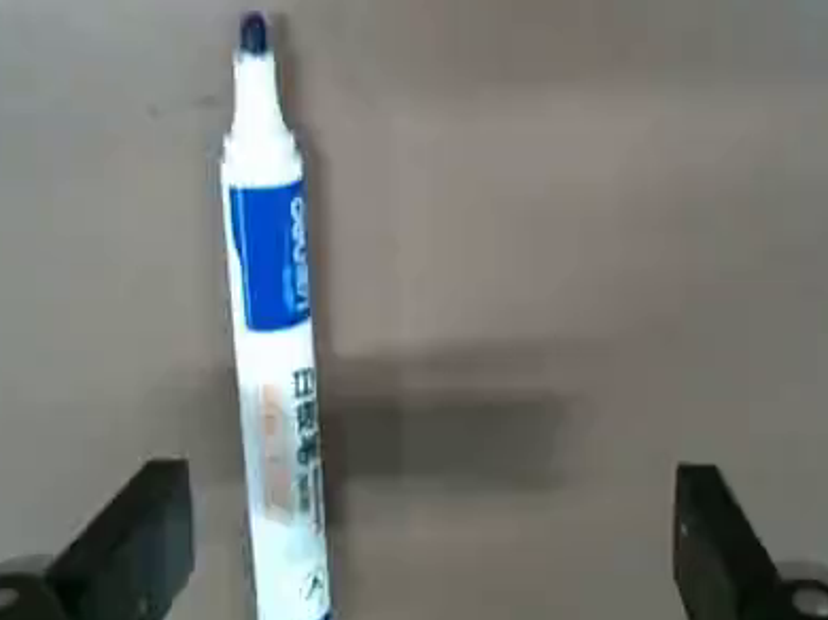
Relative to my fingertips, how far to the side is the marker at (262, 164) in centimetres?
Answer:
3.2 cm to the left
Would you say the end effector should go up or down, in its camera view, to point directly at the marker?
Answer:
Up
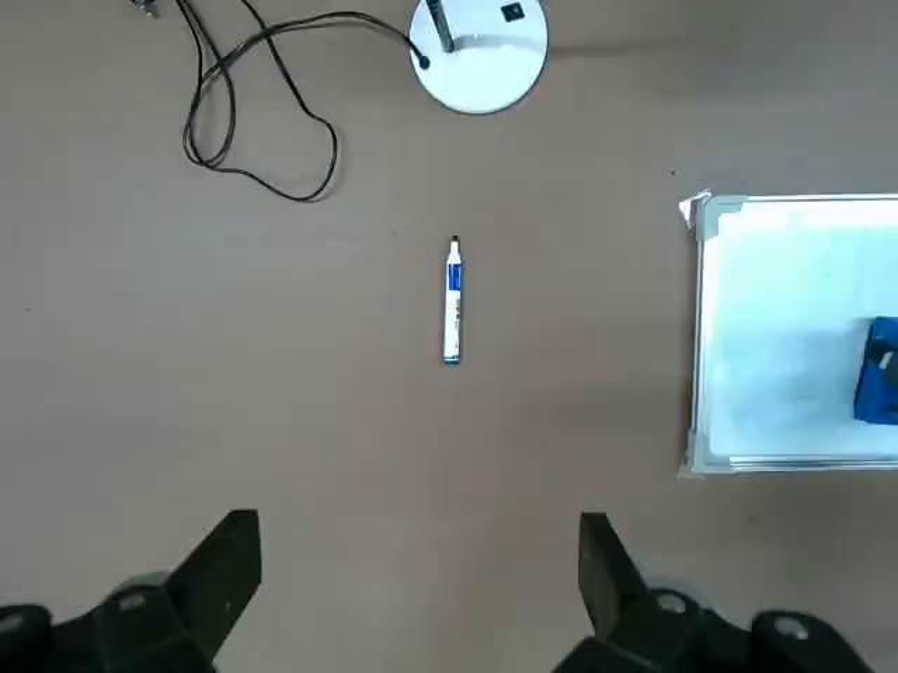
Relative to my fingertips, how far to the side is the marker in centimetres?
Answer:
0.4 cm to the right
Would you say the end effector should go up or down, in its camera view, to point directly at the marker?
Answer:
Up
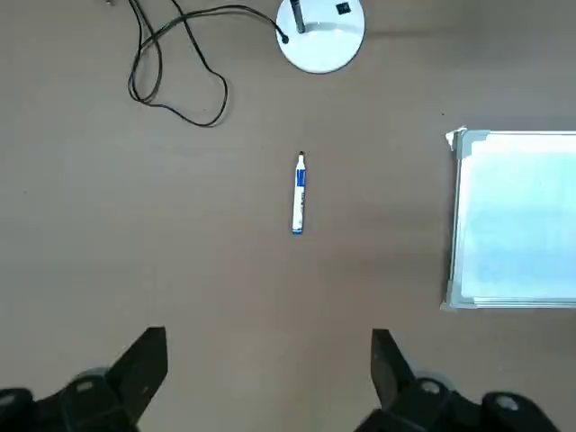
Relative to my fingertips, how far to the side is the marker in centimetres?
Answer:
2.0 cm to the right
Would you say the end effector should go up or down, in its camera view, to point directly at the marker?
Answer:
Up
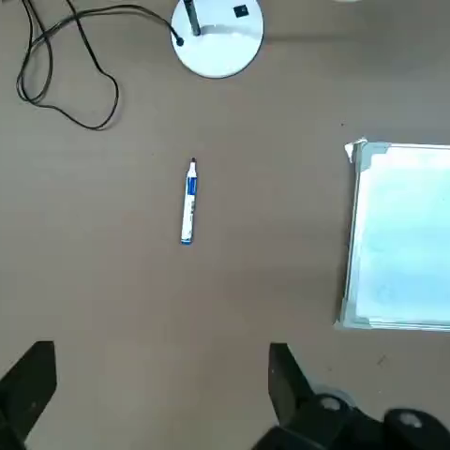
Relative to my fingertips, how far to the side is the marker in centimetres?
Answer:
1.4 cm to the right
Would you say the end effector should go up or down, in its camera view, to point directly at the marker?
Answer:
Up
